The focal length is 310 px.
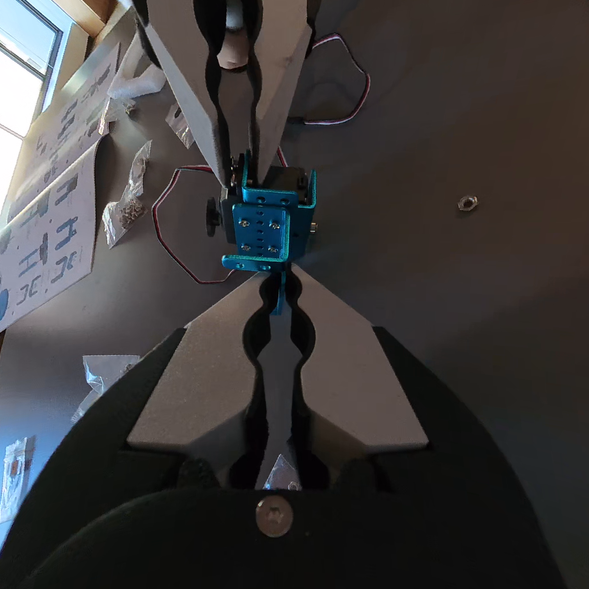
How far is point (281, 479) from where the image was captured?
14.7 centimetres

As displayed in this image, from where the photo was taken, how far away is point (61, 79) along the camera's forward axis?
13.307ft

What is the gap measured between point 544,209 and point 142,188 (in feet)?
1.00

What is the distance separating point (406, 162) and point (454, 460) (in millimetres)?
145

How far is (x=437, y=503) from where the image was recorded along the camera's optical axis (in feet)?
0.18

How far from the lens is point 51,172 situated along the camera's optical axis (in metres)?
0.47

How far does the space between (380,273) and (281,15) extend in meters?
0.11

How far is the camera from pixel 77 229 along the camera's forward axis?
0.35 metres

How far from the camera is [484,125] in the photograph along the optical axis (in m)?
0.15

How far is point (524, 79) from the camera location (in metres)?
0.15

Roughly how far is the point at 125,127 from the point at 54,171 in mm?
176

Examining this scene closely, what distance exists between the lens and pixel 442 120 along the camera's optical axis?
160mm

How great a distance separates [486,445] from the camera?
0.07 m

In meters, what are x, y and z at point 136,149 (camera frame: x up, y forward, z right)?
(0.159, 0.339, -0.175)

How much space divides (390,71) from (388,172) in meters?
0.07

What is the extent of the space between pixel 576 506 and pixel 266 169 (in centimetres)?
15.9

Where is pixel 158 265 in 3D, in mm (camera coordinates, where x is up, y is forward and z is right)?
(23, 253, -113)

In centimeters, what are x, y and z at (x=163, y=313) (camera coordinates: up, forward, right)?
(-1.4, 23.1, -9.9)
